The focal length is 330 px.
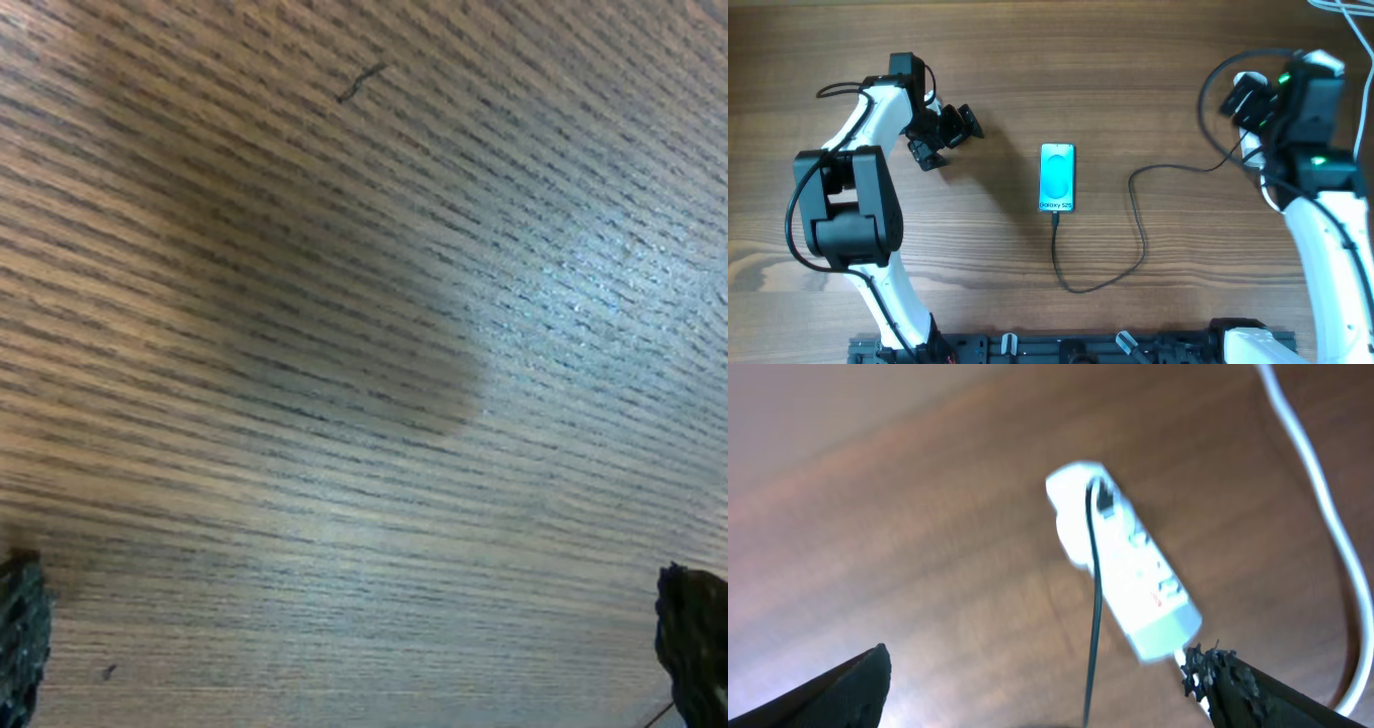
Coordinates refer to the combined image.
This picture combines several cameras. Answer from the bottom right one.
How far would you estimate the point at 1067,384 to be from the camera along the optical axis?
0.44 metres

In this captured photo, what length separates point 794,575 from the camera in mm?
377

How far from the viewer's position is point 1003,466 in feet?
1.31

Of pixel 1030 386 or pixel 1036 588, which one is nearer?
pixel 1036 588

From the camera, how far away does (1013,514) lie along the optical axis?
372 mm

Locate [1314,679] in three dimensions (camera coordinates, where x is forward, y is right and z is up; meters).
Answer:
(0.275, 0.226, -0.113)

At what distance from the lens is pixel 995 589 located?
34.0 centimetres

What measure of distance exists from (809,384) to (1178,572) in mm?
448

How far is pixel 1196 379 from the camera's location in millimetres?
413

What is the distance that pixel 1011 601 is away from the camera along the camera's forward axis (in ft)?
1.09

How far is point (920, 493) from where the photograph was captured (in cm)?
39.9

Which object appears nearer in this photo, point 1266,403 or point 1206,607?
point 1206,607

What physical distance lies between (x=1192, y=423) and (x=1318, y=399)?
14.6 cm

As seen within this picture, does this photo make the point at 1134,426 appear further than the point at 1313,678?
Yes

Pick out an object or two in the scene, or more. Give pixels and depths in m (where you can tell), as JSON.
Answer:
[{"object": "thicker white cable", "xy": [1325, 515]}, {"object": "white socket", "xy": [1122, 572], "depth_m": 0.304}]

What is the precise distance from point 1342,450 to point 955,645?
18.03 inches

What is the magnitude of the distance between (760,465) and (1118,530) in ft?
1.48

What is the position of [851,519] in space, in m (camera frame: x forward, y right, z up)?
(0.397, -0.239, 0.030)
